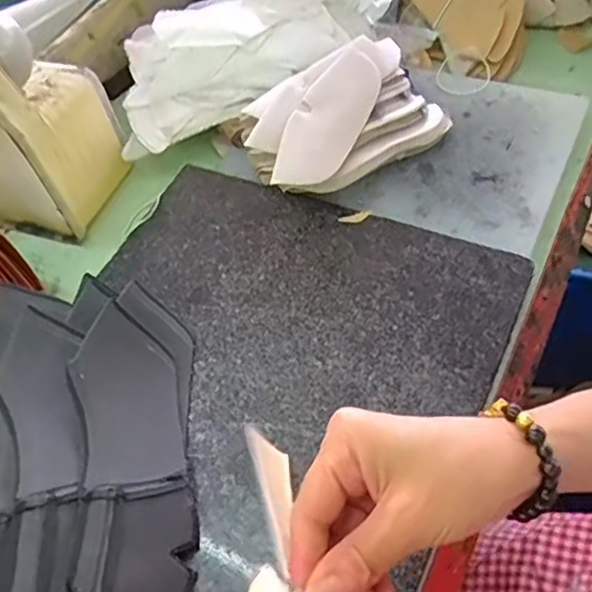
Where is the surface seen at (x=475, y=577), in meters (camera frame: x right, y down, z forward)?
(0.139, 0.217, 0.477)

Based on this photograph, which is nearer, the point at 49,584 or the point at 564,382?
the point at 49,584

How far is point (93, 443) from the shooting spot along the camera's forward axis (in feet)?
1.291

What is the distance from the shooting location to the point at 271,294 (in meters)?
0.496

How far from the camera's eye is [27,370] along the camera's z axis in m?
0.412

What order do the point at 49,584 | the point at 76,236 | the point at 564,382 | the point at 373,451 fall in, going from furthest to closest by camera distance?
the point at 564,382 → the point at 76,236 → the point at 49,584 → the point at 373,451

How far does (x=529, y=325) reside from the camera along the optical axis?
483 millimetres

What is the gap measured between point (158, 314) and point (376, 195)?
0.711 feet

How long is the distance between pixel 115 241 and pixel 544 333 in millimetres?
399

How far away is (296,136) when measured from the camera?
528 millimetres

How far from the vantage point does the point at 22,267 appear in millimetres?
539

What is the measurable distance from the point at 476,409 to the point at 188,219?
299mm

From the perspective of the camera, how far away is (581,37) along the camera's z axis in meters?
0.651

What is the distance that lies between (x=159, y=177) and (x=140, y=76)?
0.375ft

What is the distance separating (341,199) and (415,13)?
27.5 centimetres

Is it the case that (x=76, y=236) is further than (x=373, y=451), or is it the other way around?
(x=76, y=236)

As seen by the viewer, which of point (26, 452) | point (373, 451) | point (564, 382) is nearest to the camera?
point (373, 451)

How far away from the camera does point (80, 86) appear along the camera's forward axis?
0.562 metres

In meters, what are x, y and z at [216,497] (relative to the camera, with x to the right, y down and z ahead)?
(-0.053, 0.134, 0.409)

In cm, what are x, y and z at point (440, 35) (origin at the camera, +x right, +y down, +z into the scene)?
(15.6, -28.1, 66.5)

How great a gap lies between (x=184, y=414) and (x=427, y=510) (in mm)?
235

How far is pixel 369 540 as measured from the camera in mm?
253

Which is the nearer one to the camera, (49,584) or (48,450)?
(49,584)
